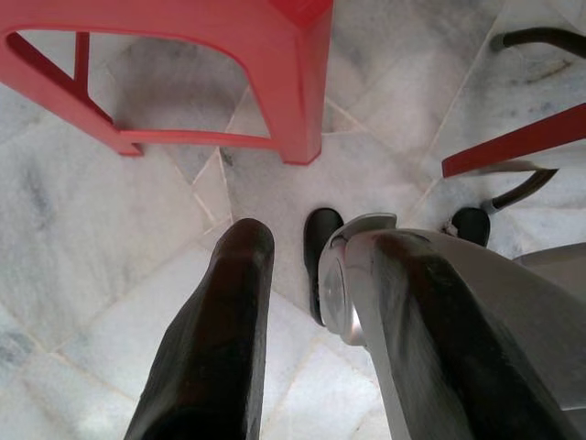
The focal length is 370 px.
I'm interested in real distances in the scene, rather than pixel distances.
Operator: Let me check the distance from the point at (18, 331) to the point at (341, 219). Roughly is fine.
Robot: 23 inches.
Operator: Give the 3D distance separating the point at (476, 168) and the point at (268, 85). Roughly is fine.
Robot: 8 inches.
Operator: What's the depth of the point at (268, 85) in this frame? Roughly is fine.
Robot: 11 inches.
